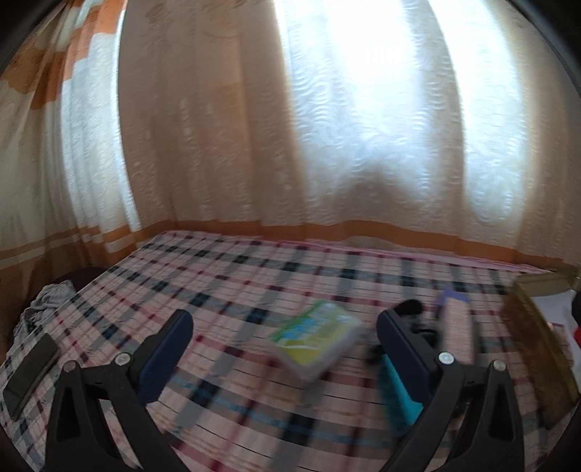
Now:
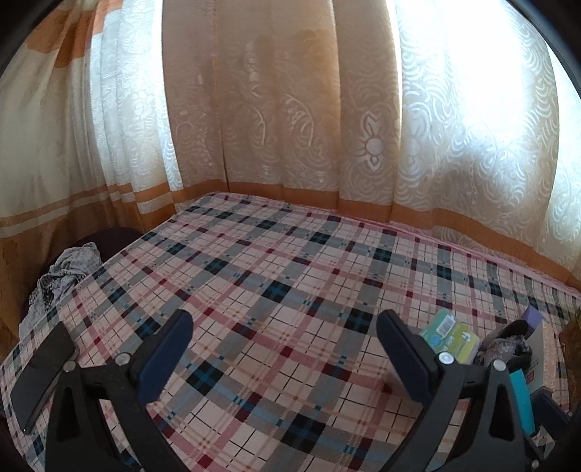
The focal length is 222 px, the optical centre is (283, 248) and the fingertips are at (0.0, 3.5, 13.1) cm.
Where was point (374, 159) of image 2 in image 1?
[281, 188]
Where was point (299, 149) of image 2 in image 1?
[224, 188]
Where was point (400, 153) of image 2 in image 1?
[301, 179]
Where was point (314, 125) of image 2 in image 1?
[234, 167]
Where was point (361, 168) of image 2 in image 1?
[272, 197]
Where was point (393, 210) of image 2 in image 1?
[306, 229]
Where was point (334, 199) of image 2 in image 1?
[258, 227]
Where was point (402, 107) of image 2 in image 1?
[296, 140]
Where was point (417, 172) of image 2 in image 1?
[317, 192]
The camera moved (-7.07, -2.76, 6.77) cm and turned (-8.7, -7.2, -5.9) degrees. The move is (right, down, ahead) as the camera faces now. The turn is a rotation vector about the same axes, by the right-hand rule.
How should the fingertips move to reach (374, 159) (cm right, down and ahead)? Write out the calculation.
Same point in image 1: (281, 188)
Lens distortion: too large to triangulate
Depth by eye ≈ 26.9 cm
Right of the camera ≈ 12.4 cm
Down from the camera ≈ -12.2 cm
From the fingertips = (right, down, depth) − fingertips = (12.4, -12.2, 26.9) − (0.0, 3.5, 13.1) = (12.4, -15.7, 13.8) cm
Between the fingers? no
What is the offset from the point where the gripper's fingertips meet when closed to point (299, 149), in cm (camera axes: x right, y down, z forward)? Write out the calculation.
Same point in image 1: (224, 188)
Lens distortion: too large to triangulate
Depth by eye ≈ 32.1 cm
Right of the camera ≈ 2.3 cm
Down from the camera ≈ -15.4 cm
From the fingertips = (right, down, depth) − fingertips = (2.3, -15.4, 32.1) − (0.0, 3.5, 13.1) = (2.3, -18.9, 19.0) cm
Between the fingers? no
